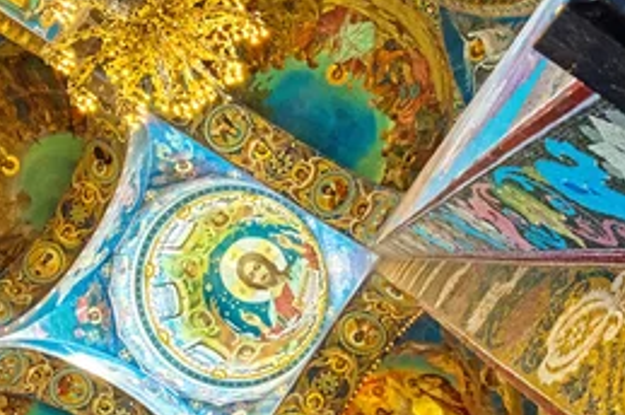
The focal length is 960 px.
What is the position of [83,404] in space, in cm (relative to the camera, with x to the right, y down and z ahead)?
(-285, 245, 1181)

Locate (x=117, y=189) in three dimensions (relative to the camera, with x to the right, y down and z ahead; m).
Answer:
(-2.39, -0.21, 11.78)

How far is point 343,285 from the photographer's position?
11.8m

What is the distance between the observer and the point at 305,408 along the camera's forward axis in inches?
432

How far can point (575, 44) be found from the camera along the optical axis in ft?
7.00

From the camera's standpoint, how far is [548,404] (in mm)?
5133

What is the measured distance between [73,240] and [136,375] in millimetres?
1859

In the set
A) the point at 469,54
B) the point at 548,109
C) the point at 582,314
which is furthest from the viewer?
the point at 469,54

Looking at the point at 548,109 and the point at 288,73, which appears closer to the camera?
the point at 548,109

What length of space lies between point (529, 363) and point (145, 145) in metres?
7.11

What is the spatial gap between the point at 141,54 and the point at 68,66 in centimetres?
98

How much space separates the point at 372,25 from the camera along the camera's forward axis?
36.1 feet

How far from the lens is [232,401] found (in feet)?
38.7

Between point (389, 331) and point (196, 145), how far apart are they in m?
3.19

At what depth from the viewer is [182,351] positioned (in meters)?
12.3

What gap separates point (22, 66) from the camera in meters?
11.5

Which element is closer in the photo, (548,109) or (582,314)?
(548,109)

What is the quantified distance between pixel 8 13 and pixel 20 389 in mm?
4563

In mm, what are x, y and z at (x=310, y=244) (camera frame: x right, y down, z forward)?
(-28, 484, 12138)

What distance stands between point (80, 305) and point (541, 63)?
27.5 feet

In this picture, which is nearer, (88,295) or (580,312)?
(580,312)

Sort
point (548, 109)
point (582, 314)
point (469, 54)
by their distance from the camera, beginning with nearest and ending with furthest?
point (548, 109) → point (582, 314) → point (469, 54)

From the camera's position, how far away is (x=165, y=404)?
38.9 feet
